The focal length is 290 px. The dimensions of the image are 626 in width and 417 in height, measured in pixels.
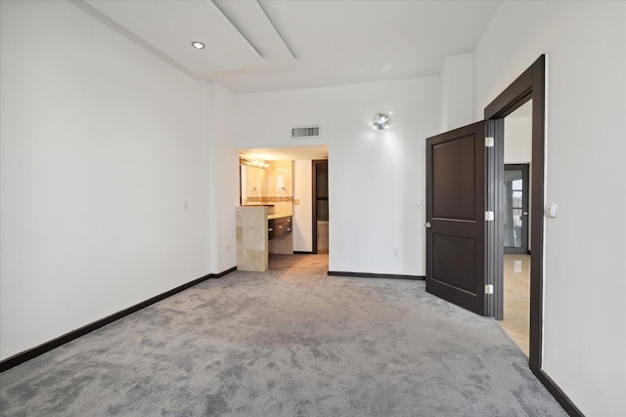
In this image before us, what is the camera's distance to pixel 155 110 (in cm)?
351

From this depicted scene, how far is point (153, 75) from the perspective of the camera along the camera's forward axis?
3473 mm

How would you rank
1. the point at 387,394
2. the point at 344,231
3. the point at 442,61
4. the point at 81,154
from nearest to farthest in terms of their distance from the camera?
the point at 387,394, the point at 81,154, the point at 442,61, the point at 344,231

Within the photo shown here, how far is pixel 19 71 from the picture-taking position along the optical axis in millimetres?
2193

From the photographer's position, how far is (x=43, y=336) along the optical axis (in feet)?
7.74

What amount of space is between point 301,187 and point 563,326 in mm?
5499

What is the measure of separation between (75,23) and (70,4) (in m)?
0.15

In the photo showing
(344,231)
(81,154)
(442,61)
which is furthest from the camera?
(344,231)

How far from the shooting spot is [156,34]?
288cm

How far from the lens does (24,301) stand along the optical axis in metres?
2.23

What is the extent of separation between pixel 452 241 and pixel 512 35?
83.0 inches

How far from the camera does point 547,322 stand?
190cm

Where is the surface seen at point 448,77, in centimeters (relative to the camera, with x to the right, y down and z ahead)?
(176, -170, 374)

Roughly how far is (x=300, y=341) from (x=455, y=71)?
3.71m

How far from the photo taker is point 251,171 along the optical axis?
6.26 m

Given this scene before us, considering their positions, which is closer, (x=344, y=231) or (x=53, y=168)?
(x=53, y=168)

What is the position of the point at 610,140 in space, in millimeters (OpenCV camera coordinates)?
(1421, -327, 1373)

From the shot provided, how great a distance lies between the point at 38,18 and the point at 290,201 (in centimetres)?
502

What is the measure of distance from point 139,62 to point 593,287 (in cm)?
438

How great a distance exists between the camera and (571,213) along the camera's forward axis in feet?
5.45

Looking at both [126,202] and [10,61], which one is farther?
[126,202]

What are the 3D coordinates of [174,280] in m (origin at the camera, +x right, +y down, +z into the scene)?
(-1.84, 0.96, 3.84)

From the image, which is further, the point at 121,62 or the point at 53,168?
the point at 121,62
